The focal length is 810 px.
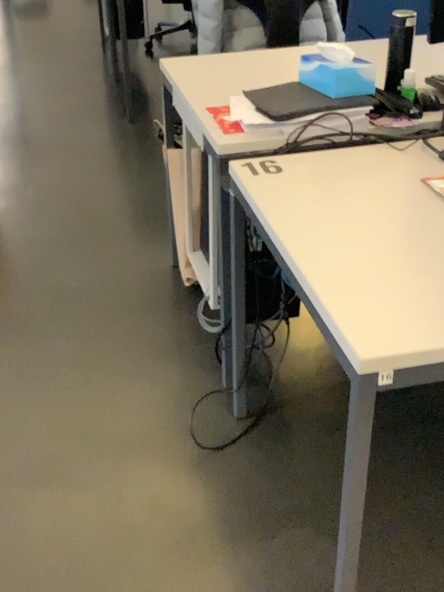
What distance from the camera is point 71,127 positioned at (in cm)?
424

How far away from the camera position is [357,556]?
1.76m

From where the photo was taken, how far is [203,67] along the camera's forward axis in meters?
2.50

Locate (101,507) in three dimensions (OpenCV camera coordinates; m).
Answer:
(-0.29, 0.51, 1.91)

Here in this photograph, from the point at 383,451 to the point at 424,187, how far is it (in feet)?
2.43

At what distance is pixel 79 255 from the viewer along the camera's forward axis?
9.91 feet

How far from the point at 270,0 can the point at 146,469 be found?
8.00 feet

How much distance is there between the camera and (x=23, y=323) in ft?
8.64

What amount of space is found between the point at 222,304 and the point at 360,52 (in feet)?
2.67

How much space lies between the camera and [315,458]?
205cm

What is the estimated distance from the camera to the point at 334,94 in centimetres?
198

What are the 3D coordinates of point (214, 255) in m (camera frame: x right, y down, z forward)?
(-0.02, -0.10, 2.10)

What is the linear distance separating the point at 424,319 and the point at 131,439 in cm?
109

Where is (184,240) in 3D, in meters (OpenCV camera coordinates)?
(-0.12, -0.18, 2.59)

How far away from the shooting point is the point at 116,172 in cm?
369

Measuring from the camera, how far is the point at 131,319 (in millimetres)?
2631
